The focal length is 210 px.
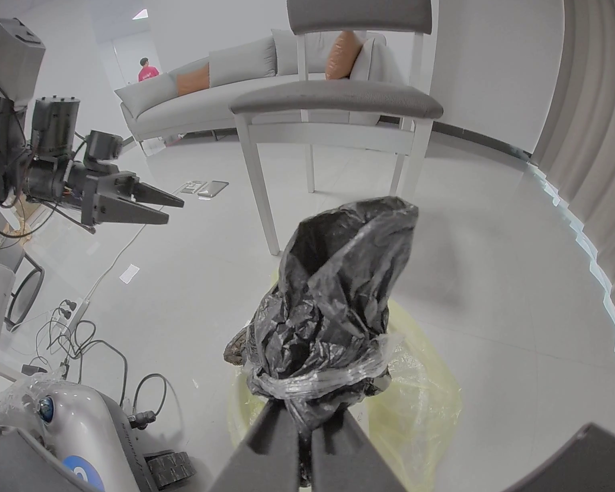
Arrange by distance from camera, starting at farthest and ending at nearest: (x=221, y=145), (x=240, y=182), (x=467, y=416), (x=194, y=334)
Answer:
(x=221, y=145), (x=240, y=182), (x=194, y=334), (x=467, y=416)

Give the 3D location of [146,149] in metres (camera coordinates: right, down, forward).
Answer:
(-1.792, -1.141, 1.885)

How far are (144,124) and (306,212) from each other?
81.14 inches

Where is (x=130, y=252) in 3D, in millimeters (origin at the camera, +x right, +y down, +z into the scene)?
(-766, 9, 728)

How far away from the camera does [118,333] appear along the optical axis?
473 mm

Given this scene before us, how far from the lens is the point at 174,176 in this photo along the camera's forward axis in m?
1.205

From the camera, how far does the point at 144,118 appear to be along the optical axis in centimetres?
152.4

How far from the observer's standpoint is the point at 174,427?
0.310m

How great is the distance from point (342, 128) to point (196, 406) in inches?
25.15

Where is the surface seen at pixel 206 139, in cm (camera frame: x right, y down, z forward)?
(-90.4, -98.9, 169.2)

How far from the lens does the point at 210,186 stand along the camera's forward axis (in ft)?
3.326

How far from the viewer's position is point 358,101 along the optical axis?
27.3 centimetres

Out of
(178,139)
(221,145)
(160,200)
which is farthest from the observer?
(178,139)

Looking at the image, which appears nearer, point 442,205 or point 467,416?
point 467,416

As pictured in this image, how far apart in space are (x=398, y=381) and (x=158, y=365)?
563 millimetres

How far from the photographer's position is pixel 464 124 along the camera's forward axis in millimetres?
1364

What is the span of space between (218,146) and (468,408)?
6.443 ft

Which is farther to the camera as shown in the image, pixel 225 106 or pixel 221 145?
pixel 221 145

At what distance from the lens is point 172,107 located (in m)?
1.401

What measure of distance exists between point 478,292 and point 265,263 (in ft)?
2.140

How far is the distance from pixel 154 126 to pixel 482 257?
2.547m

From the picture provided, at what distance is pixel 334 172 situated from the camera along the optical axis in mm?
1005
